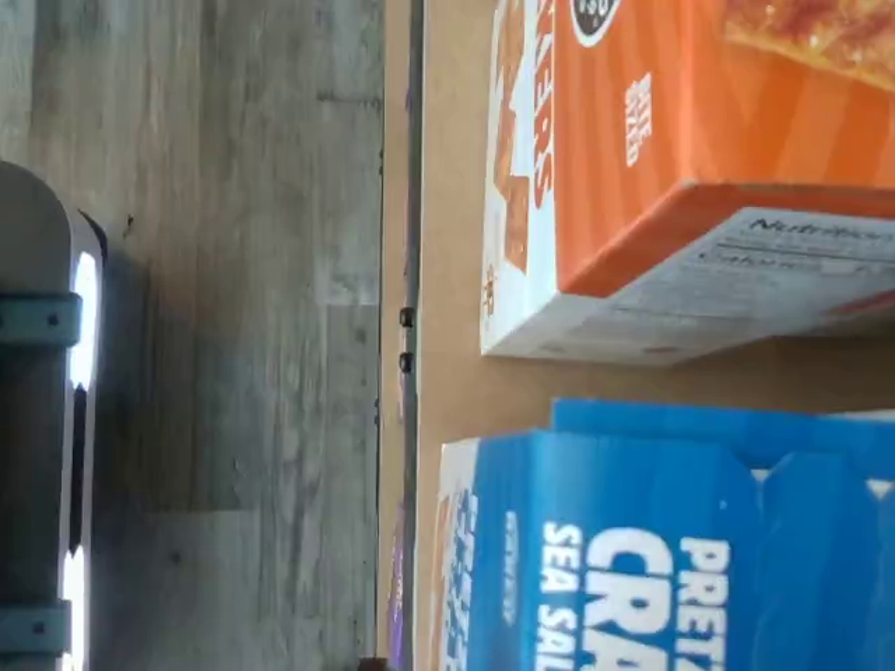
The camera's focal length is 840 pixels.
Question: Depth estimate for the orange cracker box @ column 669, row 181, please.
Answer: 12.3 cm

